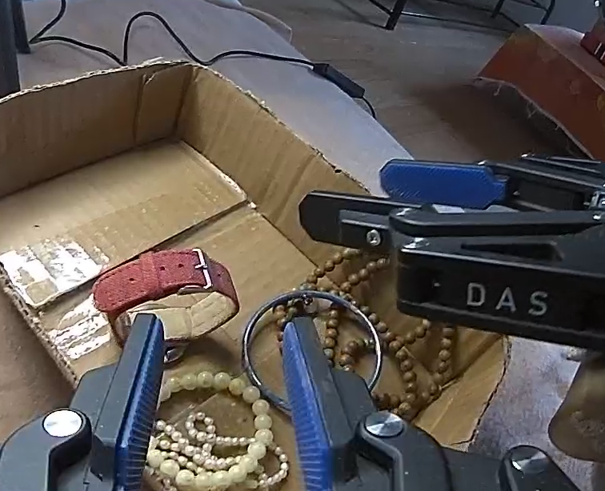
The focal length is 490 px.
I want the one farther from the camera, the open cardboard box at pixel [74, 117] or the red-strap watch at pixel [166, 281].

Comparing the red-strap watch at pixel [166, 281] and the open cardboard box at pixel [74, 117], the more distant object is the open cardboard box.

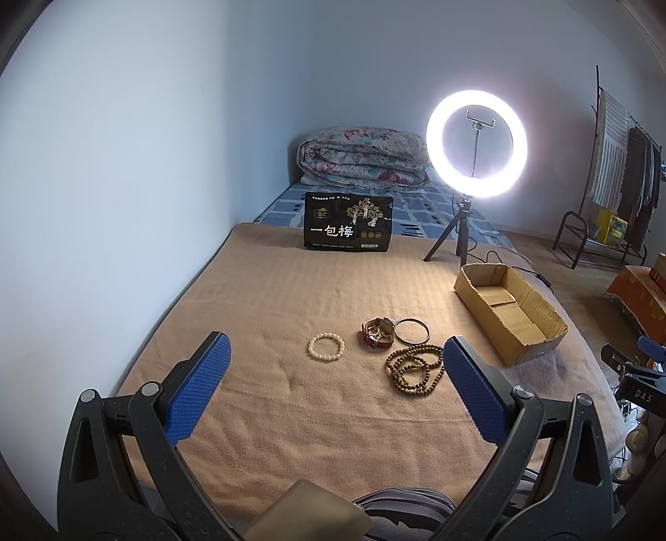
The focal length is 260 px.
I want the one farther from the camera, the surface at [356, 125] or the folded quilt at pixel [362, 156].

Comparing the folded quilt at pixel [362, 156] and the surface at [356, 125], the more distant object is the surface at [356, 125].

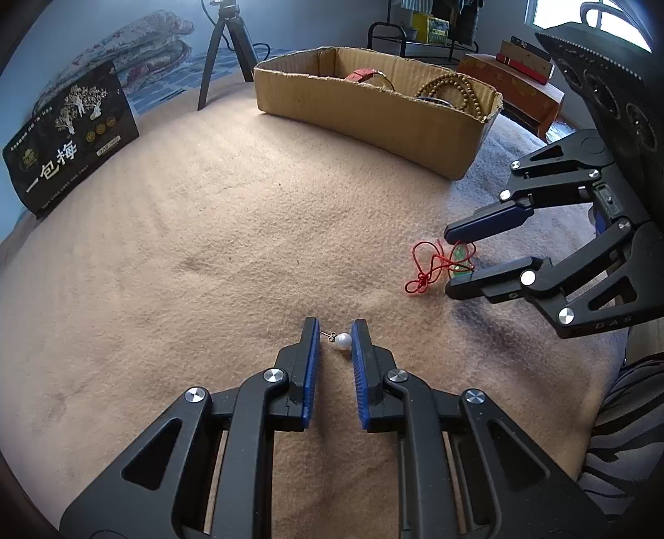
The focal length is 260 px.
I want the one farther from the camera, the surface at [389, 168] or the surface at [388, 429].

Comparing the surface at [388, 429] and the surface at [389, 168], the more distant object is the surface at [389, 168].

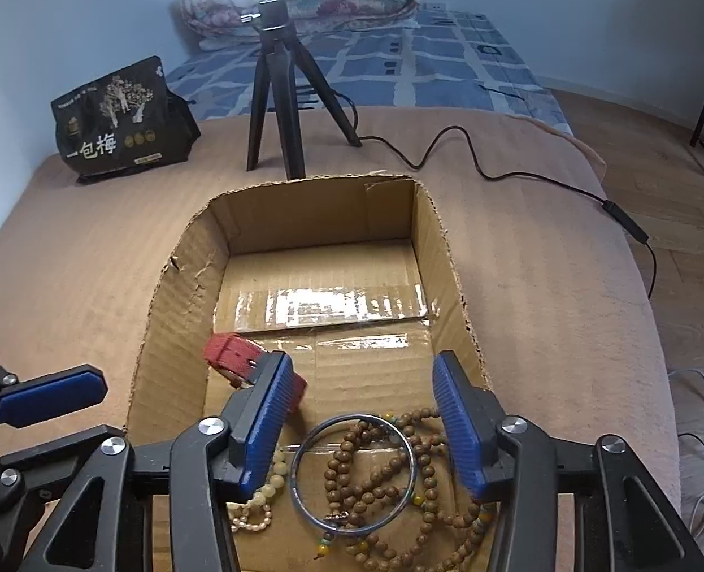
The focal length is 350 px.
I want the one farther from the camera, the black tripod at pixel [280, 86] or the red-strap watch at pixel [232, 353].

Comparing the red-strap watch at pixel [232, 353] and the black tripod at pixel [280, 86], the more distant object is the black tripod.

